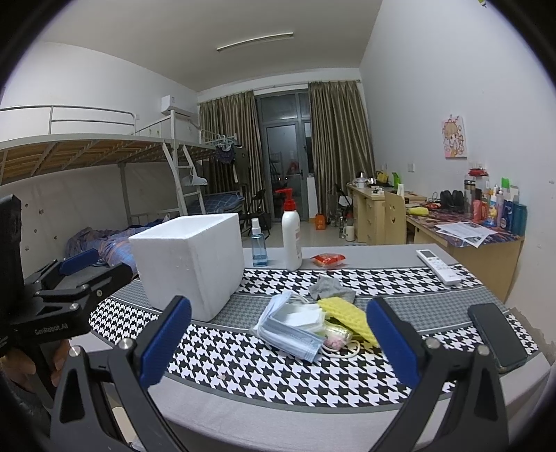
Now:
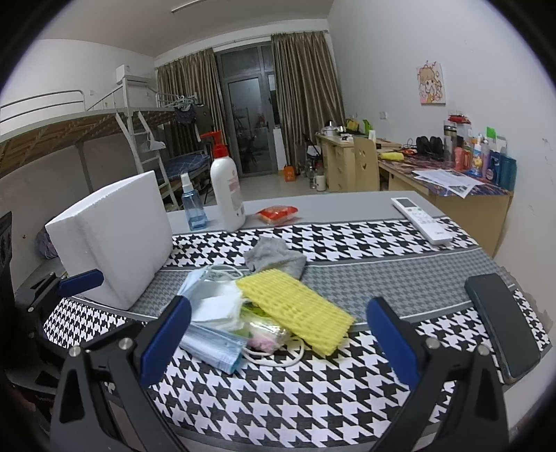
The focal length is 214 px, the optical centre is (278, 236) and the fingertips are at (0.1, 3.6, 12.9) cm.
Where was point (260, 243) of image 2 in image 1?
[321, 280]
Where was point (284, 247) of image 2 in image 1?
[338, 284]
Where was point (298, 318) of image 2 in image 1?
[359, 324]
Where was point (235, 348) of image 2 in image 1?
[317, 344]
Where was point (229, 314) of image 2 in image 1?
[317, 320]
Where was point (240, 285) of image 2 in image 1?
[321, 303]
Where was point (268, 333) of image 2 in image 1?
[338, 335]
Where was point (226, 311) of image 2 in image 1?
[314, 318]
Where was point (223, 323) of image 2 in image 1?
[311, 326]
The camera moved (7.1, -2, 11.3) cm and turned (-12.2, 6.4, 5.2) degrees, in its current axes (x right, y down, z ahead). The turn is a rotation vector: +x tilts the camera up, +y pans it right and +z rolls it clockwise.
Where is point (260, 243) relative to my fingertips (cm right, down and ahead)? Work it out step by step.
Same point in image 1: (321, 280)
Lens distortion: small
With the camera's turn undone = (321, 280) rotated by (12.2, -6.4, -5.2) degrees = (298, 231)
Shift in x = 298 - 260 = 38 px
Pixels from centre = 298 - 278 = 20 px
Depth = (focal length * move right - pixels from centre * move ahead) / shift = (214 * 7.1 - 20 * 11.3) / 38 = (1519.4 - 226) / 38 = 1293.4 / 38 = 34.0 cm
Right of the camera = (x - centre x) * depth / focal length = (260 - 278) * 34.0 / 214 = -2.9 cm
Down from the camera = (y - centre y) * depth / focal length = (243 - 236) * 34.0 / 214 = 1.1 cm
From the fingertips = (right, down, depth) - fingertips = (-2.9, 1.1, 34.0) - (0.1, 3.6, 12.9) = (-3.0, -2.5, 21.1) cm
Between the fingers? no
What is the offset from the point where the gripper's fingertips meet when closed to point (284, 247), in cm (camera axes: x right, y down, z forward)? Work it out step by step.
Same point in image 1: (338, 284)
Lens distortion: too large to triangulate
Depth by eye ≈ 33.1 cm
Right of the camera = (x - centre x) * depth / focal length = (284 - 278) * 33.1 / 214 = 0.9 cm
Down from the camera = (y - centre y) * depth / focal length = (247 - 236) * 33.1 / 214 = 1.7 cm
From the fingertips = (right, down, depth) - fingertips = (0.9, 1.7, 33.1) - (0.1, 3.6, 12.9) = (0.8, -1.9, 20.2) cm
Between the fingers? no
